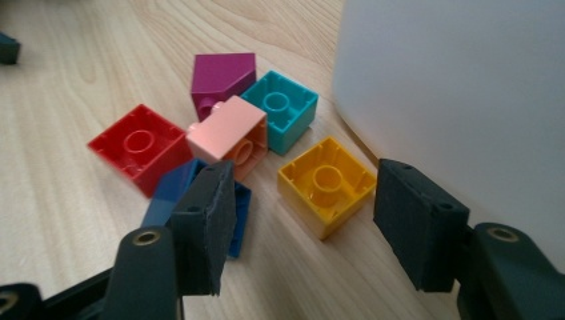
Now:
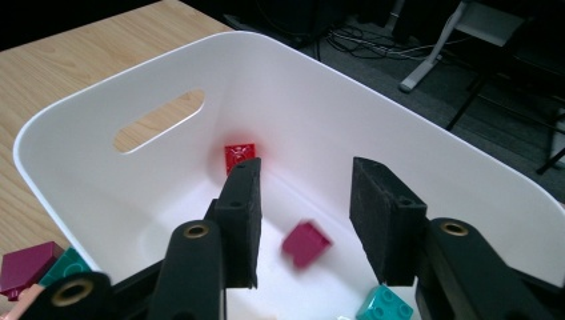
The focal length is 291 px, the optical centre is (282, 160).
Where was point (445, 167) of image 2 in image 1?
out of view
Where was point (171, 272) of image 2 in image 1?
on the gripper
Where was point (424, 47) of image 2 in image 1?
out of view
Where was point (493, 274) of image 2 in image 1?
on the gripper
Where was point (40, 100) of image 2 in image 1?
out of view
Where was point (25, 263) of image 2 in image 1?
[223, 69]
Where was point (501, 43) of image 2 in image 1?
out of view
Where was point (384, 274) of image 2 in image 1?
on the gripper
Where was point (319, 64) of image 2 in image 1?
out of view
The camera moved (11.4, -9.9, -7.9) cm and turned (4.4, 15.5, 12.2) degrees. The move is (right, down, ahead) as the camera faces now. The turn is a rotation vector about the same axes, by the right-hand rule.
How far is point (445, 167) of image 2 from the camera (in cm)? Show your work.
Match in image 1: out of view, so can't triangulate
Estimated depth ≈ 19.3 cm
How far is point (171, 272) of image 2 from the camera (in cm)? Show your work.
Match in image 1: it moves with the camera, so can't triangulate
Estimated depth ≈ 5.5 cm
